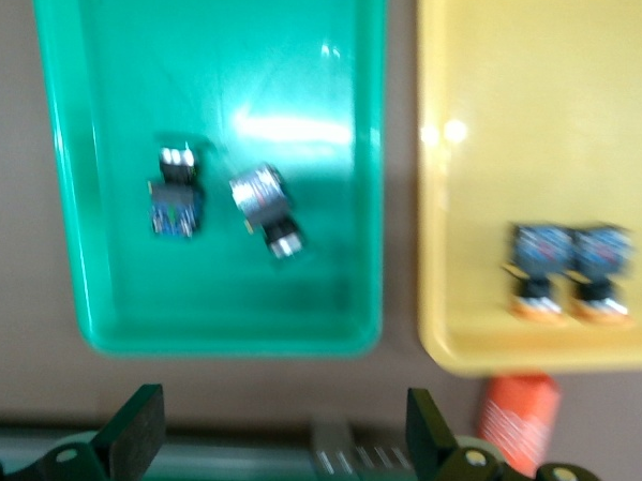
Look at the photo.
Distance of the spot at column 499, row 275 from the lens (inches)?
The camera is 14.0 inches from the spot at column 499, row 275.
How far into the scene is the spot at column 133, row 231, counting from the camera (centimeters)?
The camera is 35.1 centimeters from the spot at column 133, row 231.
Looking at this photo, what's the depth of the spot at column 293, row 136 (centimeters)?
About 33.5 centimeters from the camera.
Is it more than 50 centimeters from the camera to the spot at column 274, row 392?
no
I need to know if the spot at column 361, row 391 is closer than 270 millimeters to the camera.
no
